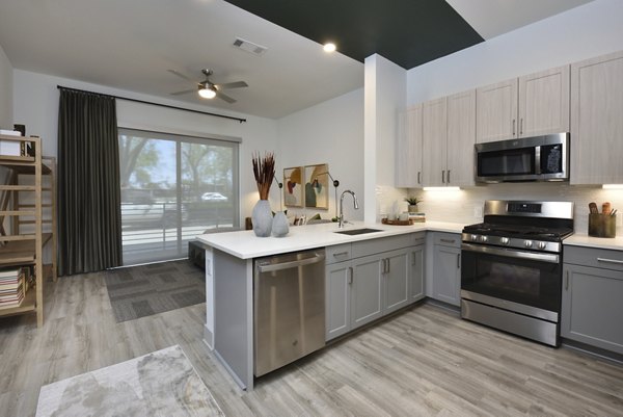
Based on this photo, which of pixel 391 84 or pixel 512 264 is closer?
pixel 512 264

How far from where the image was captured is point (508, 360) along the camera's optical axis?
215 cm

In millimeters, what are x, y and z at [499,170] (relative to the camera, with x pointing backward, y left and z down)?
(-2779, -1840, -375)

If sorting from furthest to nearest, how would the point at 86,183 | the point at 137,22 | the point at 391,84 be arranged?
the point at 86,183 > the point at 391,84 > the point at 137,22

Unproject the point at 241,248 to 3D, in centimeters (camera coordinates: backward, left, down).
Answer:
(-183, 45, 25)

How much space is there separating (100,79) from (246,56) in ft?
8.00

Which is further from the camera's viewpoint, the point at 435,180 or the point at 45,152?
the point at 45,152

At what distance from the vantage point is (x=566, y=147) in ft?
7.87

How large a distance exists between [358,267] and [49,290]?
3.91 metres

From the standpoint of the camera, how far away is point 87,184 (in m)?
4.35

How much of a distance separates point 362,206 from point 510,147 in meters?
2.28

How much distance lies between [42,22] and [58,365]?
324 cm

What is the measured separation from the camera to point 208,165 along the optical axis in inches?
225

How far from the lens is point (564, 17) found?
2.66 meters

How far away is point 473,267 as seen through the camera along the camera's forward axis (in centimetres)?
271

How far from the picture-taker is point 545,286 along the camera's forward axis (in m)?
2.32

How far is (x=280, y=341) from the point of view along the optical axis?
192cm

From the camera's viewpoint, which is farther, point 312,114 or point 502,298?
point 312,114

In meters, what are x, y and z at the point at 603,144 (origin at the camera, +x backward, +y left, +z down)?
(-2.25, -2.31, -0.51)

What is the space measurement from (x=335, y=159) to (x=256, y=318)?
12.5 ft

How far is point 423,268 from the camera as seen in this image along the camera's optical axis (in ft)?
10.3

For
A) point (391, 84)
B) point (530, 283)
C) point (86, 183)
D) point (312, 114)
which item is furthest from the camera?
point (312, 114)

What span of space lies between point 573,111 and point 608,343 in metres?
1.82
